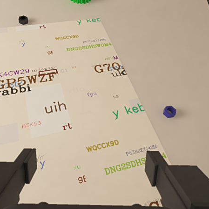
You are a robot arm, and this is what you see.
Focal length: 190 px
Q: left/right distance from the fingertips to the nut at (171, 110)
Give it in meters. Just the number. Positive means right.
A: +0.097
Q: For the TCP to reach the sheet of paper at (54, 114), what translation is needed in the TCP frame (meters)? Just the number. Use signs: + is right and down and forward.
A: -0.043, -0.003, +0.096
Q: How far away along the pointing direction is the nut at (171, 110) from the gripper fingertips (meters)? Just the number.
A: 0.110
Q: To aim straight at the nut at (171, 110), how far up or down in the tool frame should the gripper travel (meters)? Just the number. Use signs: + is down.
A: -0.005
